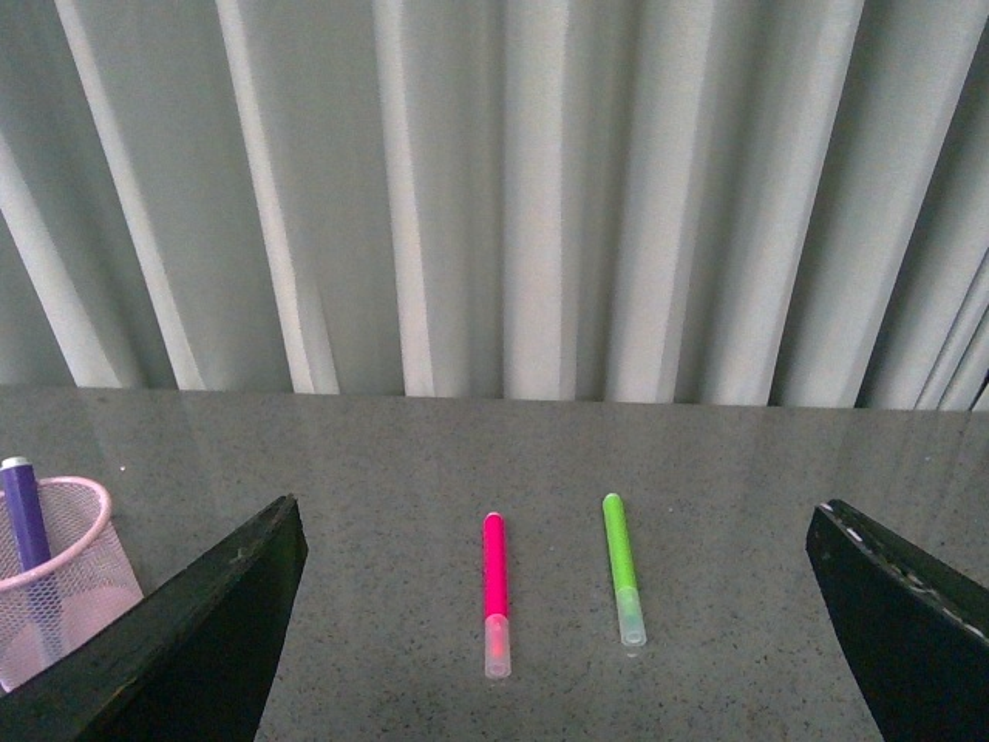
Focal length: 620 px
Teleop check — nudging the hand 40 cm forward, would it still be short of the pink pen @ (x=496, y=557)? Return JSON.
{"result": false}
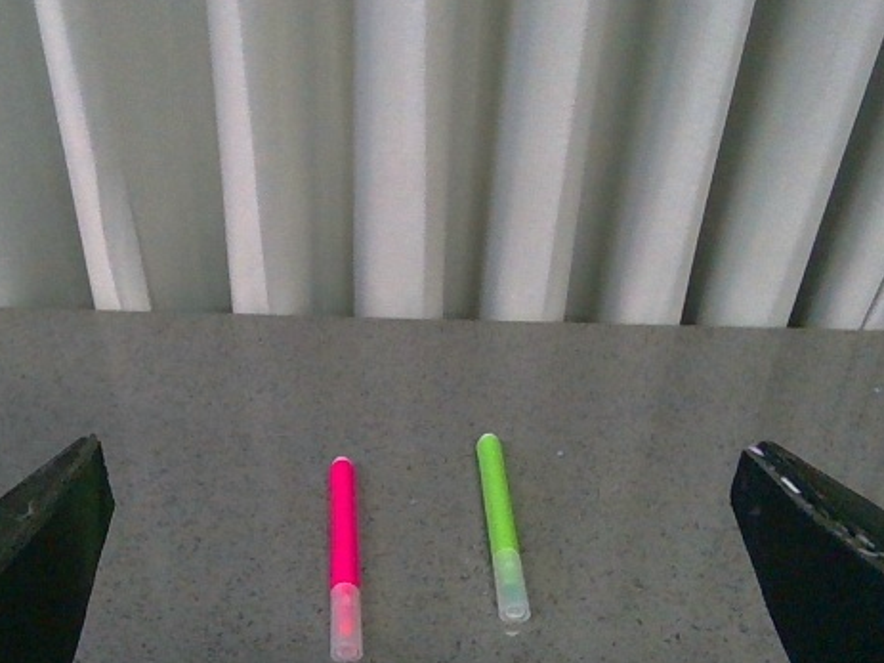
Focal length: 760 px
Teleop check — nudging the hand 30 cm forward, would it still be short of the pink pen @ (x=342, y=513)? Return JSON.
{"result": false}
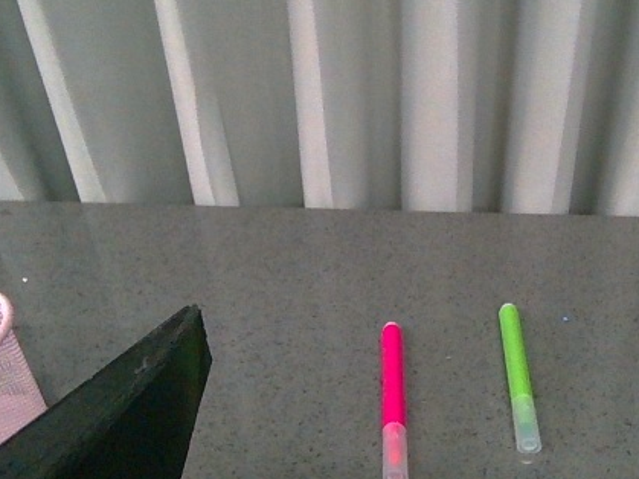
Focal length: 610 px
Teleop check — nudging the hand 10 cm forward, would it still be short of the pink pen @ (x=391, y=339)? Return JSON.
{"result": true}
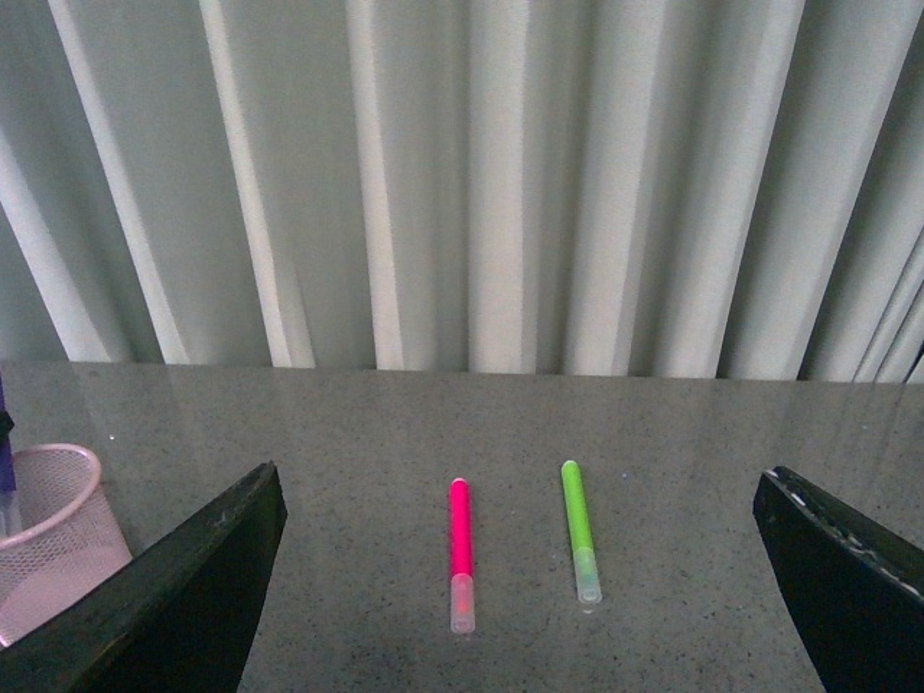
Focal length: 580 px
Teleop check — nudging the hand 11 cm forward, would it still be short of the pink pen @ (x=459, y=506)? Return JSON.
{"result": true}
